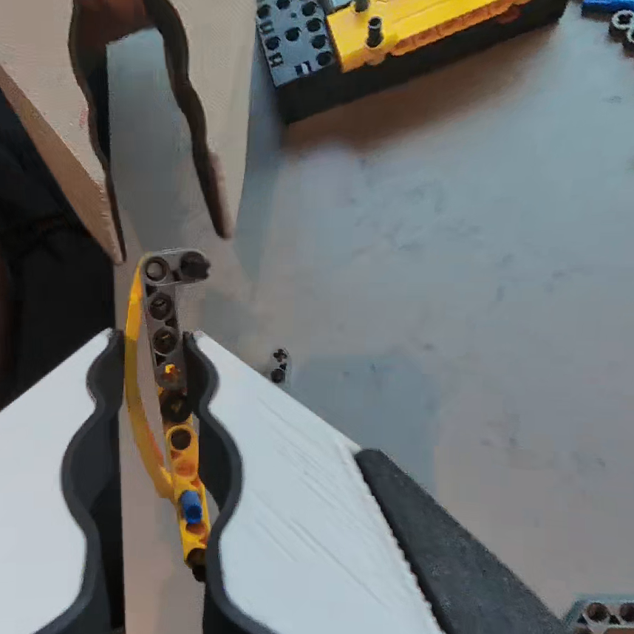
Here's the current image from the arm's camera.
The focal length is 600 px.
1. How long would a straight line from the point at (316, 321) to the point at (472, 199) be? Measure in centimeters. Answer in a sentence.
As the crow flies, the point at (316, 321) to the point at (472, 199) is 7.0 cm.
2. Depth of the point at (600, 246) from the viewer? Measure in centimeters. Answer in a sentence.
In camera coordinates, the point at (600, 246) has a depth of 23.8 cm.
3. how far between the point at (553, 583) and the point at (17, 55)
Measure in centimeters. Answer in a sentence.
A straight line from the point at (553, 583) to the point at (17, 55) would be 22.1 cm long.
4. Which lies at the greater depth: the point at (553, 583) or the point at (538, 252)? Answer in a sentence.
Checking the point at (553, 583) against the point at (538, 252), the farther from the camera turns out to be the point at (538, 252).
